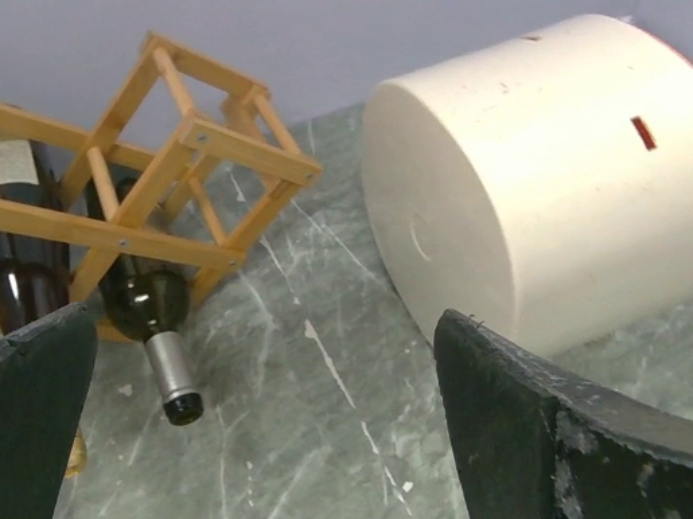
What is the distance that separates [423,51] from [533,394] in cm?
73.1

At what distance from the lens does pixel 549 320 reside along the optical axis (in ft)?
1.24

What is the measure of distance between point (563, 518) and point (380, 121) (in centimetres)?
39.6

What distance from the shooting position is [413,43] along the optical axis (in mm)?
744

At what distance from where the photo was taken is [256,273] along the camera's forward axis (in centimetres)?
59.6

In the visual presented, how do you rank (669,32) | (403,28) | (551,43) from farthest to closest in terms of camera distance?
(669,32), (403,28), (551,43)

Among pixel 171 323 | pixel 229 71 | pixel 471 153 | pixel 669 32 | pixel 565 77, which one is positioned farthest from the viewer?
pixel 669 32

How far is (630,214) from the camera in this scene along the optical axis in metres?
0.36

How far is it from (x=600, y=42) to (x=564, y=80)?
0.05 m

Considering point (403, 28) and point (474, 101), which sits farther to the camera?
point (403, 28)

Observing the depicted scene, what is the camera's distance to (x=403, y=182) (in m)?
0.45

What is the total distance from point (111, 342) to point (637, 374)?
0.48 meters

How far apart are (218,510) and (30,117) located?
349mm

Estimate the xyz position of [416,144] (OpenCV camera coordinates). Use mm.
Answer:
(47, -79, 404)

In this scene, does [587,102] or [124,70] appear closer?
[587,102]

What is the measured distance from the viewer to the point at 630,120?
365mm

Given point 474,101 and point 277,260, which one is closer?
point 474,101

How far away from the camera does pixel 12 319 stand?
0.39m

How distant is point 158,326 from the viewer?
0.45 m

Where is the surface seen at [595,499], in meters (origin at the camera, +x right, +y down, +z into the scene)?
(0.031, 0.030, 0.076)

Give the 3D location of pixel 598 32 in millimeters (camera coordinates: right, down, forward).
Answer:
(171, -155, 412)

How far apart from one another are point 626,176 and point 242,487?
358mm

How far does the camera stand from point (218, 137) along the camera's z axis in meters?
0.39
